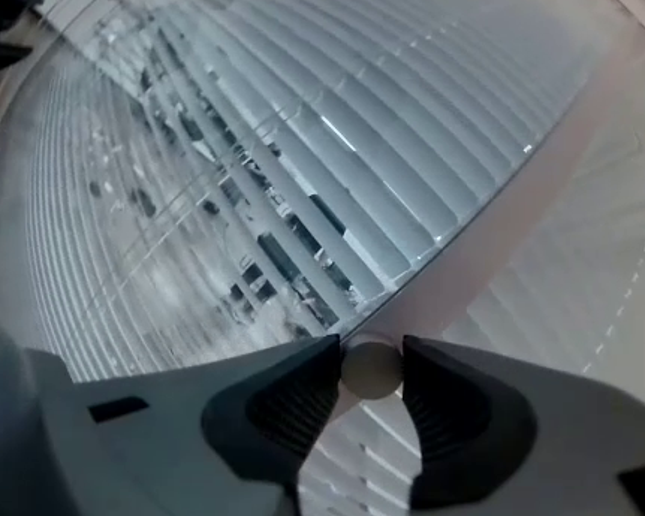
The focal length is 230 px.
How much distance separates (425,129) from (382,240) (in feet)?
0.309

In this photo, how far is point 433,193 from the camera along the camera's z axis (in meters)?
0.141

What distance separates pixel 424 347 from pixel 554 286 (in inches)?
5.62

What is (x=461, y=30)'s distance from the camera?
0.134 metres

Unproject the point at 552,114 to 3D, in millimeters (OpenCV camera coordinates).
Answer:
(219, -136, 120)

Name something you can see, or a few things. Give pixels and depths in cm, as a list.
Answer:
- small round grey knob [371,374]: 11.0 cm

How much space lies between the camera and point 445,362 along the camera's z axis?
0.070 metres

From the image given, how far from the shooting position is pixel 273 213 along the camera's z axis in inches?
6.26

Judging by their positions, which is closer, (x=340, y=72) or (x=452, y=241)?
(x=452, y=241)

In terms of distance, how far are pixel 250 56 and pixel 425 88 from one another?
0.548 ft

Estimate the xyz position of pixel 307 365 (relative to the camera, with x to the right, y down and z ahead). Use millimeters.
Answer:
(-6, 40, 84)

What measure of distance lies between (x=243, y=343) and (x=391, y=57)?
262 millimetres

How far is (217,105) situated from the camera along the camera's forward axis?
16.9 centimetres

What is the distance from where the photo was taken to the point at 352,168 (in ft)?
0.494

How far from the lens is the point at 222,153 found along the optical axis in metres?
0.167

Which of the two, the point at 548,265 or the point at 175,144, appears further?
the point at 175,144

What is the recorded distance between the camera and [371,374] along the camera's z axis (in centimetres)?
11.0

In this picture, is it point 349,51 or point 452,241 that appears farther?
point 349,51
